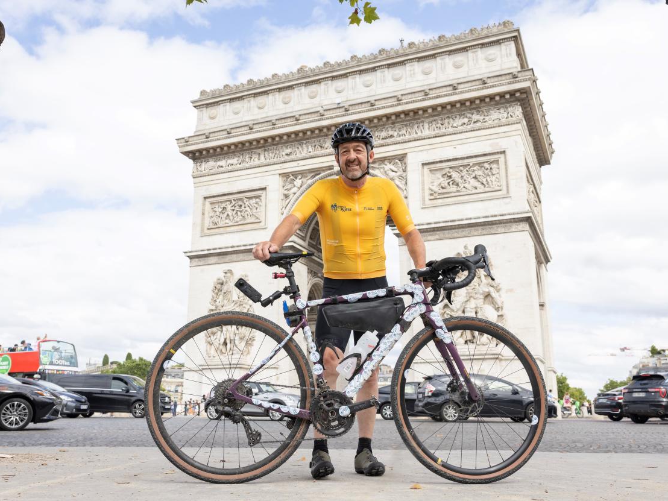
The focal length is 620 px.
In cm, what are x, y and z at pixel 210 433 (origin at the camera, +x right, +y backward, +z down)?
(-61, -307, 90)

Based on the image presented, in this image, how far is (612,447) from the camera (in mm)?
6181

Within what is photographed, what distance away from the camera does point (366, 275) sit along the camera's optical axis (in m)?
3.49

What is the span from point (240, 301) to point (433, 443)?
18530 mm

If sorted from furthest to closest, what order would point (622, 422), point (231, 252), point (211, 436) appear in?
point (231, 252), point (622, 422), point (211, 436)

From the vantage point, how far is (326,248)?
11.7 ft

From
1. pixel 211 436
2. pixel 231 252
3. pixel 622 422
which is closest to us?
pixel 211 436

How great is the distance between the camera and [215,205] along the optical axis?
23332 mm

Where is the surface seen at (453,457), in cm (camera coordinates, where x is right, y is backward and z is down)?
(57, -296, 99)

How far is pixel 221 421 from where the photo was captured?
2.99 m

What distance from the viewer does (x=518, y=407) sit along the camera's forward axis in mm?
2919

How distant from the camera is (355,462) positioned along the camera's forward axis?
3238mm

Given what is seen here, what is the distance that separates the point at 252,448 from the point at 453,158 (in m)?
17.5

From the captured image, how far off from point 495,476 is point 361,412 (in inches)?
29.9

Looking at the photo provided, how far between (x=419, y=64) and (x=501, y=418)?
63.7 ft

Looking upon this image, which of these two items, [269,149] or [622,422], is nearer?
[622,422]

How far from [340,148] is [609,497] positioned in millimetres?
2122

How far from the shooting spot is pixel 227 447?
3755 millimetres

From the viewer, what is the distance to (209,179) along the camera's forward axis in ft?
77.4

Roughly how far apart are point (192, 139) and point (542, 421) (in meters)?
22.5

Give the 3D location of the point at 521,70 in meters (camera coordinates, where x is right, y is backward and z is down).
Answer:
(5.64, -18.74, -5.43)

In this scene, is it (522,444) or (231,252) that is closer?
(522,444)
